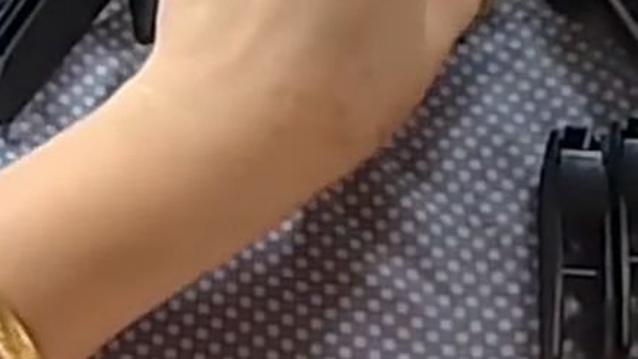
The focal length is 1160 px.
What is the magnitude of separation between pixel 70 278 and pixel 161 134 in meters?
0.039

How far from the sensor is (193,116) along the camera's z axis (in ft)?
0.900

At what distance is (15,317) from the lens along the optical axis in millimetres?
266

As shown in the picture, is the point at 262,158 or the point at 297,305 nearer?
the point at 262,158

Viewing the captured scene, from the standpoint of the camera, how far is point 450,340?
0.312m

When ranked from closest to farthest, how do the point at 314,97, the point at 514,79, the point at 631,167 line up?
the point at 314,97 → the point at 631,167 → the point at 514,79

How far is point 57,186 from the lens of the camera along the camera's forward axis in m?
0.276

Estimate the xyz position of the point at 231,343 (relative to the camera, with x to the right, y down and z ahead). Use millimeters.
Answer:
(-23, 44, 315)

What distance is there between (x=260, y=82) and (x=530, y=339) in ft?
0.340

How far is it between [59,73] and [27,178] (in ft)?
0.247

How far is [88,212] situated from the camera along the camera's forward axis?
0.270 m

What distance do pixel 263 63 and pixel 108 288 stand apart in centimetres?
6.3

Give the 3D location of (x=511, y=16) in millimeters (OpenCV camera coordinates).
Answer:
(58, -49, 349)

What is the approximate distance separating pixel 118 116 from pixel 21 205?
0.102ft

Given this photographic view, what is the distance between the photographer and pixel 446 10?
0.305 meters

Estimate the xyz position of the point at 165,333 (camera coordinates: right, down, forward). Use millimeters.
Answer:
(-41, 41, 317)

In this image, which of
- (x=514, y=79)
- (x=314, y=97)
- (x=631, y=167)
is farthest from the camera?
(x=514, y=79)

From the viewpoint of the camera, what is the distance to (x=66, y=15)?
13.21 inches

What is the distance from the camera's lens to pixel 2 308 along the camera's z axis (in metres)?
0.265

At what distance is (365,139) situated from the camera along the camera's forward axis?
0.280 m

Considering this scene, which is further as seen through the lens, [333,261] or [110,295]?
[333,261]

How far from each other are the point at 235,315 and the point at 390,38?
9.0cm

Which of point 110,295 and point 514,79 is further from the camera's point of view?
point 514,79
